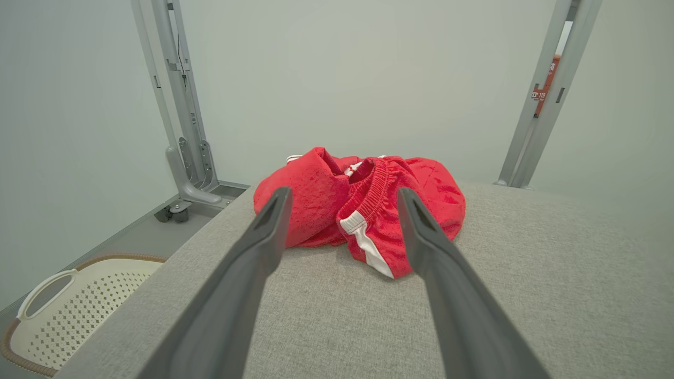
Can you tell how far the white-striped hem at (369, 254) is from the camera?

The camera is 260 millimetres from the white-striped hem at (369, 254).

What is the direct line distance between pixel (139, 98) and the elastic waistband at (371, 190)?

Close to 783 millimetres.

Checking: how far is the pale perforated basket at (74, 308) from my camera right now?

The pale perforated basket at (74, 308) sits about 506 millimetres away.

